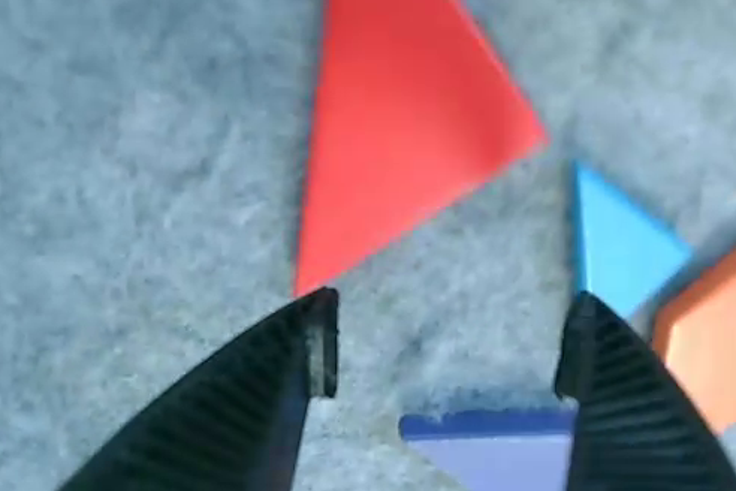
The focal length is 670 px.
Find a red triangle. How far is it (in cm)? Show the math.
Position in the image: (422, 116)
Endpoints: (322, 70), (520, 91)
Span in the image = √((520 - 322)² + (91 - 70)²) = 199 px
True span ≈ 4.2 cm
Depth = focal length · true span / span in the image = 670 · 4.2 / 199 = 14.1 cm
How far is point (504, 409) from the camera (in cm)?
18.0
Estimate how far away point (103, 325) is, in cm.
17.1
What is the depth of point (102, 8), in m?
0.143
